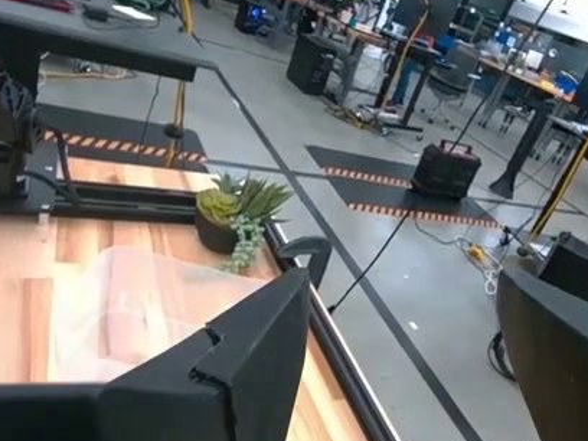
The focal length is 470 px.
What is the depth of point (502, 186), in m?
4.602
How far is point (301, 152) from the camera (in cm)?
364.1
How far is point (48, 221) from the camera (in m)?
0.624
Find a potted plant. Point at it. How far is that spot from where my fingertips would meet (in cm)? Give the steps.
Where the fingertips would meet: pixel (410, 285), depth: about 10.9 cm
Potted plant: pixel (239, 205), depth: about 69.2 cm
Forward = object depth - fingertip depth = 69.2 - 10.9 = 58.3 cm
Right of the fingertips: about -19.4 cm
Down from the fingertips: about -1.9 cm
Total distance = sqrt(forward^2 + right^2 + down^2) = sqrt(58.3^2 + (-19.4)^2 + (-1.9)^2) = 61.5 cm
